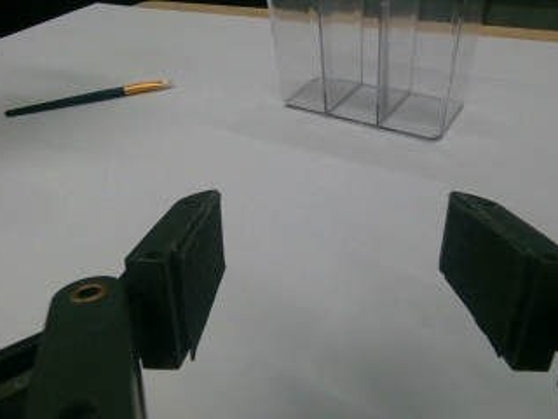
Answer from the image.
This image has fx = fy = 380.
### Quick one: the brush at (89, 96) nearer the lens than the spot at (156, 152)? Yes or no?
no

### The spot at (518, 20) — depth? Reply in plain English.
That's 135.3 centimeters.

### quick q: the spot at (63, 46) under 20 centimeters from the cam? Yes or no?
no

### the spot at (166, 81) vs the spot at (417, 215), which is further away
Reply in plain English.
The spot at (166, 81) lies farther out.

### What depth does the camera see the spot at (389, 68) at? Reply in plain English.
The camera is 22.5 centimeters from the spot at (389, 68).

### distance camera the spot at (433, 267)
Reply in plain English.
I'd say 17.0 centimeters.

